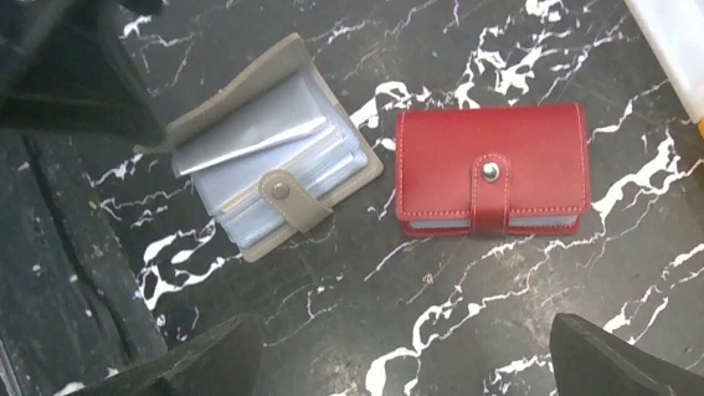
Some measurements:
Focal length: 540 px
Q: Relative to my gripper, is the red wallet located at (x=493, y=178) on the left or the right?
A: Right.
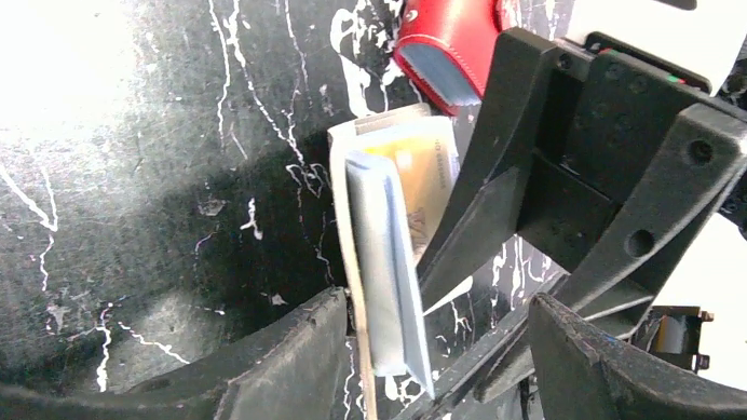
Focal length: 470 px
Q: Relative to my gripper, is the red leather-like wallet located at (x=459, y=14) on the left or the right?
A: Right.
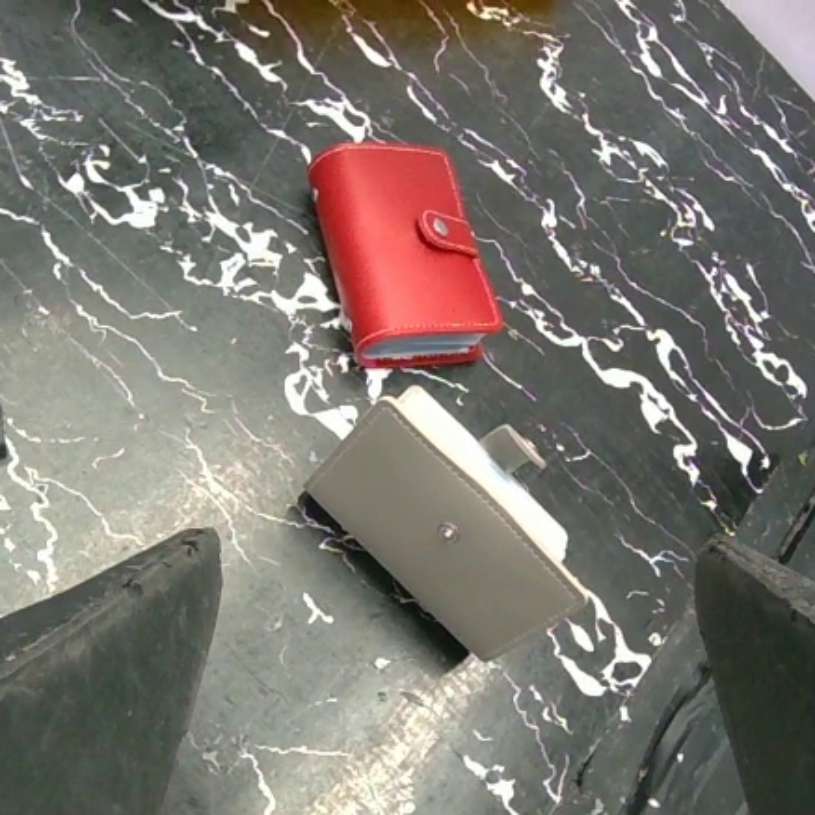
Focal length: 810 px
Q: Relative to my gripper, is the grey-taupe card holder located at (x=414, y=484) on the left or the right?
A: Left.
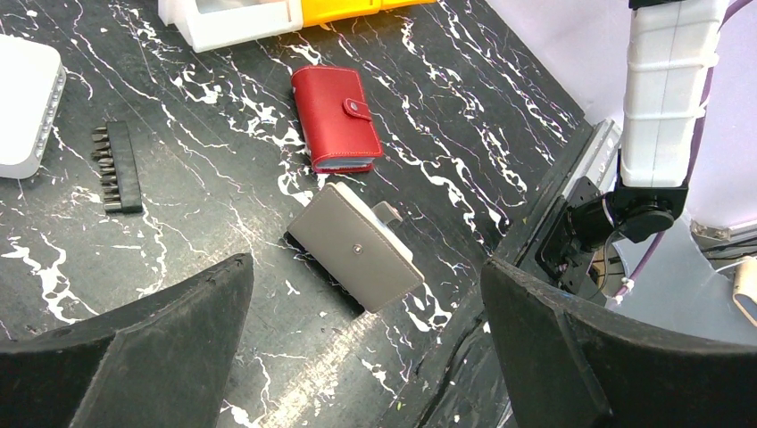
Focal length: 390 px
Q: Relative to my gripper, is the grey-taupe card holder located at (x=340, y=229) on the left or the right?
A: Left.
